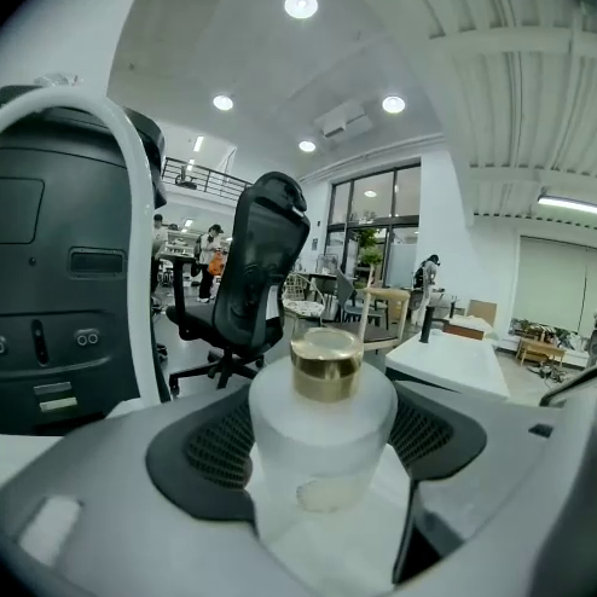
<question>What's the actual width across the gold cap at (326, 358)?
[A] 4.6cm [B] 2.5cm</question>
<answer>B</answer>
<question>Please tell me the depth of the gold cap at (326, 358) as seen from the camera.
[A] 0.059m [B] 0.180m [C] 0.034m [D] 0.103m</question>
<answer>A</answer>
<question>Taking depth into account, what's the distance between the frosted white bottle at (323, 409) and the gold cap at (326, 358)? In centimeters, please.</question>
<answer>2.2cm</answer>
